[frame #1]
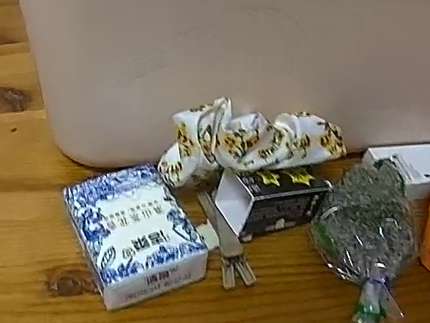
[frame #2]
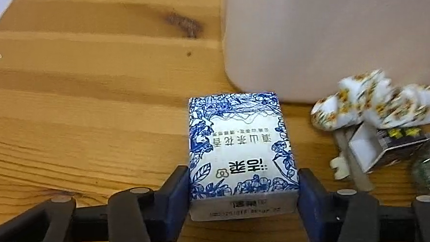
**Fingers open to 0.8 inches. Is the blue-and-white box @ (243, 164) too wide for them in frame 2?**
yes

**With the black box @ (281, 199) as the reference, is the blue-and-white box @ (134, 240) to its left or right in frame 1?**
left

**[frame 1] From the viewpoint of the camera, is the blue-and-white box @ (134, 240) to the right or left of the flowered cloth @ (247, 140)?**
left

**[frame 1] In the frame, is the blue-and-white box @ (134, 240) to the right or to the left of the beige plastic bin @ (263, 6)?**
left

